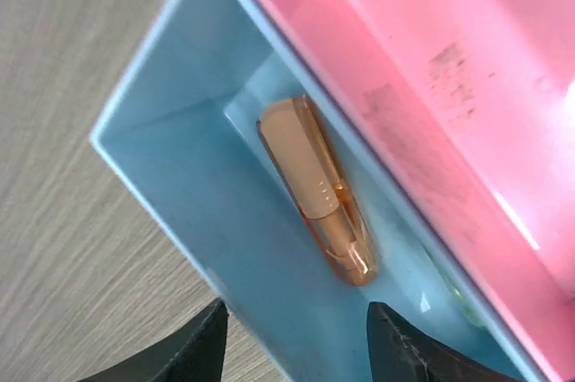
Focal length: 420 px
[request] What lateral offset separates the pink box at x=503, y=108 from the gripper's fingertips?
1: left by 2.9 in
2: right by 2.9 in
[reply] 2: right by 2.9 in
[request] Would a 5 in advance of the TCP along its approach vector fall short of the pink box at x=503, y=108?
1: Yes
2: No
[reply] 2: No
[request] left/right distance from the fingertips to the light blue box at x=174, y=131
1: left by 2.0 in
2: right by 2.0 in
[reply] 1: left by 2.0 in
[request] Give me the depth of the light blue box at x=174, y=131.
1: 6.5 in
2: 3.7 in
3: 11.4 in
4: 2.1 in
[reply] 1: 6.5 in
